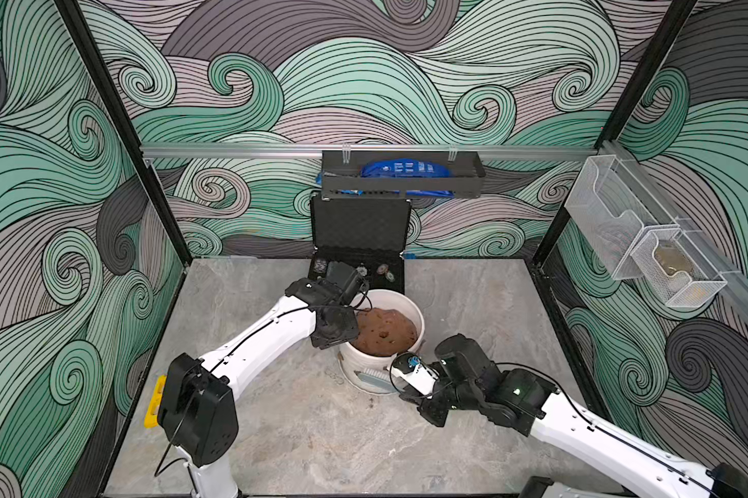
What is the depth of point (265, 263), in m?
1.253
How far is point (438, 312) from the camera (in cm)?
109.9
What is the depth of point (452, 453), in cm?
83.8
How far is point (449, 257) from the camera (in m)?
1.274
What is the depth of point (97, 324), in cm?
83.4
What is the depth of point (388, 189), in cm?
91.5
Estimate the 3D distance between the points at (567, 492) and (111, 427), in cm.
96.5
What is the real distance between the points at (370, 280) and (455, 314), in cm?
27.3
